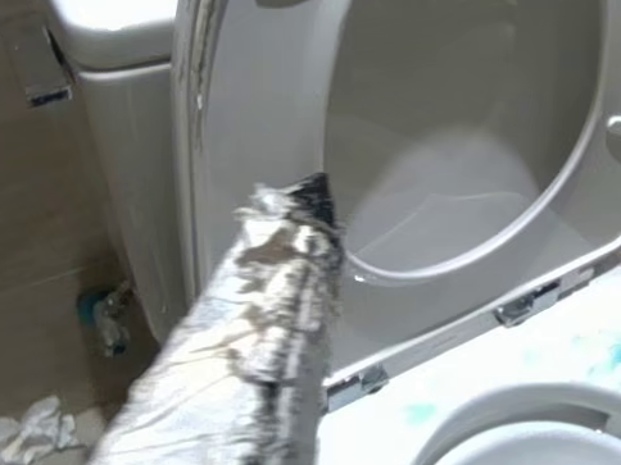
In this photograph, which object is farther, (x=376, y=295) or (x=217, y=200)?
(x=376, y=295)

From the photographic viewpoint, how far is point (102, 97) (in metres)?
0.535

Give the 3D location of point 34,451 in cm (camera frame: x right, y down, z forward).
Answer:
(-36.8, 29.8, 121.0)

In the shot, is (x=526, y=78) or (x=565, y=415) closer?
(x=526, y=78)

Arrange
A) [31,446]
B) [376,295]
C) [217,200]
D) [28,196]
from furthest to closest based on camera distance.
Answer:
[31,446]
[28,196]
[376,295]
[217,200]

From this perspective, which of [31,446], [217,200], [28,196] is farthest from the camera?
[31,446]

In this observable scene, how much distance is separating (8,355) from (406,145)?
67.9 centimetres

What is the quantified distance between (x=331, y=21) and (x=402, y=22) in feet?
0.201

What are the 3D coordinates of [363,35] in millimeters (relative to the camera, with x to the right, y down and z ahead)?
(34, -119, 508)

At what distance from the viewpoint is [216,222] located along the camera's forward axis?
533 mm

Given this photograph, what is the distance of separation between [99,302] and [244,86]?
629 millimetres

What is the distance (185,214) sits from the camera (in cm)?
54.0

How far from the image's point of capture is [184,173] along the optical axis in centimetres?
51.9

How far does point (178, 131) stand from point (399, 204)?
0.621 feet

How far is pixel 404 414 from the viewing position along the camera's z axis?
2.313 ft

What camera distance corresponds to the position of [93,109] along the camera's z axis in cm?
54.3

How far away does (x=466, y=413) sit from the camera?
72.0 cm

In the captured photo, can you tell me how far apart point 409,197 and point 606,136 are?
185 millimetres

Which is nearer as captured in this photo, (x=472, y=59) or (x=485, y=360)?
(x=472, y=59)

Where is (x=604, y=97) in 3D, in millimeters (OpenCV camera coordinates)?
(233, -107, 637)

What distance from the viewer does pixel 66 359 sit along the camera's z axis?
1.124 metres

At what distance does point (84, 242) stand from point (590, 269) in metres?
0.572

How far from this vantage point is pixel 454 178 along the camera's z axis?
637 millimetres
